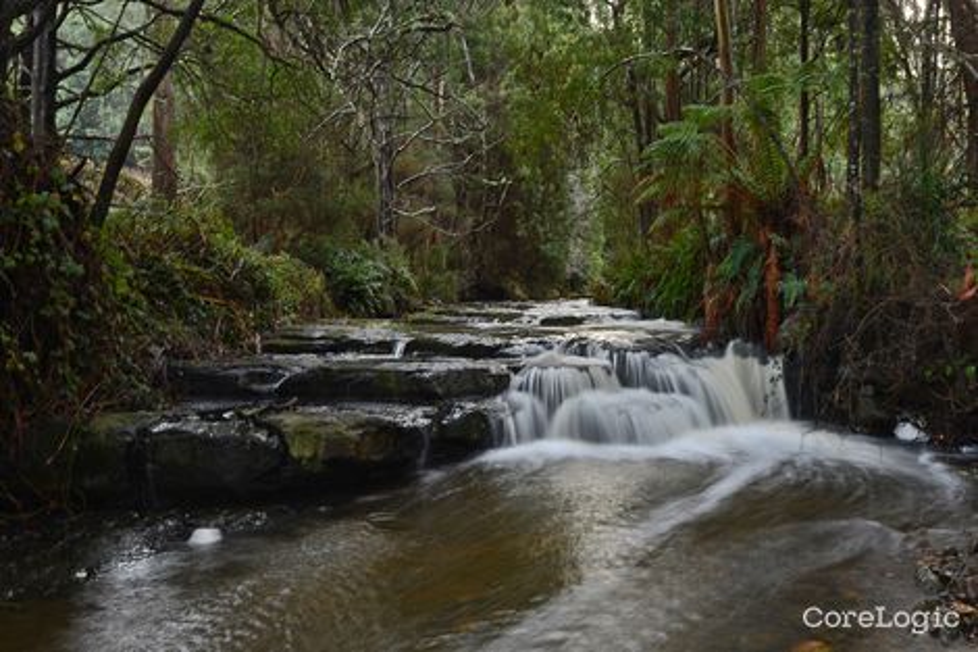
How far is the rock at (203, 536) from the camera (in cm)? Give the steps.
Opposite edges: (188, 538), (223, 538)
Real span ~ 20.7 cm
Span in the image = 223 - 188 = 35 px
Focal length ~ 780 px
Depth = focal length * real span / span in the image = 780 * 20.7 / 35 = 461.3 cm
